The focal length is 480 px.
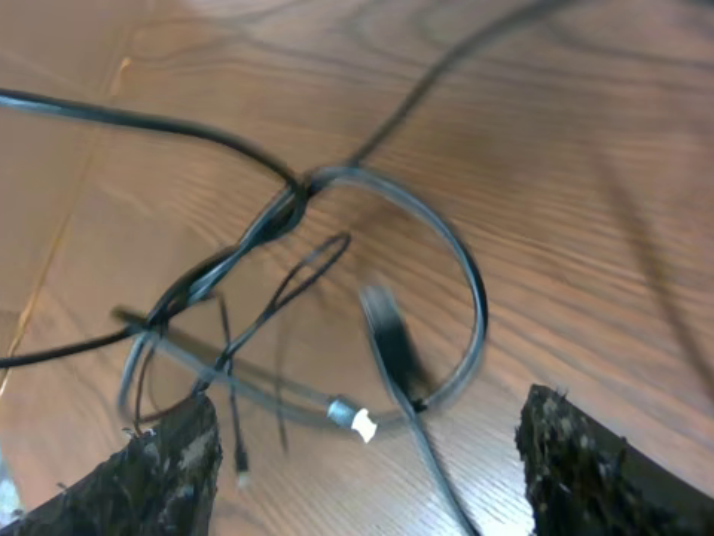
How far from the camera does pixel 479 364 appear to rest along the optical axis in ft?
0.998

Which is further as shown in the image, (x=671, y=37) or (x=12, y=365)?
(x=12, y=365)

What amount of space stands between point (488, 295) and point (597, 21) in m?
0.189

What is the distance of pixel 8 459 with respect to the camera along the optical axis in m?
0.728

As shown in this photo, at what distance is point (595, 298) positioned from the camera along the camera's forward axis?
0.888 ft

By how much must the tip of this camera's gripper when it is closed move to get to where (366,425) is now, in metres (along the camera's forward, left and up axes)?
(0.247, -0.008, -0.077)

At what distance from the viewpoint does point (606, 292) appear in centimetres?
26.8

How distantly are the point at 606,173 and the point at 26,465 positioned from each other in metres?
0.812

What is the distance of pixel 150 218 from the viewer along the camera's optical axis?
620mm

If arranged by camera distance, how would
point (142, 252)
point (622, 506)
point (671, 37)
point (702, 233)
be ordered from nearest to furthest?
point (622, 506) < point (702, 233) < point (671, 37) < point (142, 252)

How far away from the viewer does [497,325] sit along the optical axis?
30.2 cm

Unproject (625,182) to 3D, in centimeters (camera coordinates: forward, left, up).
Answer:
(27.5, -15.3, 4.9)

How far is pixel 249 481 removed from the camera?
40.3 centimetres

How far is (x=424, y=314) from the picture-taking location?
1.106 ft

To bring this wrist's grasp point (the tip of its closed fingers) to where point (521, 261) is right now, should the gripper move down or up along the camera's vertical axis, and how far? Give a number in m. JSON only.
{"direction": "up", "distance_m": 0.039}

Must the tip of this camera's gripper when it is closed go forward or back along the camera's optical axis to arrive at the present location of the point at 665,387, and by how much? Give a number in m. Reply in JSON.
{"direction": "forward", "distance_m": 0.146}

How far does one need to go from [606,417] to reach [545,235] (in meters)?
0.109

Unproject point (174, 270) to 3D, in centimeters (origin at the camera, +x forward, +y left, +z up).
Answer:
(55.4, 21.0, -0.3)

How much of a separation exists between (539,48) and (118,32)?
72.3 cm

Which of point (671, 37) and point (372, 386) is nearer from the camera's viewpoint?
point (671, 37)

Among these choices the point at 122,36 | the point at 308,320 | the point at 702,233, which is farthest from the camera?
the point at 122,36

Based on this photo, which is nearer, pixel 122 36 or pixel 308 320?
pixel 308 320

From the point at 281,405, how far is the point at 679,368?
0.282 m

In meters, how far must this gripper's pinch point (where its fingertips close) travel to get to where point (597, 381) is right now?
0.213

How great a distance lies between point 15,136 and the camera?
2.386ft

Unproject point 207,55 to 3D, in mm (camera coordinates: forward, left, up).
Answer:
(631, 197, 279)
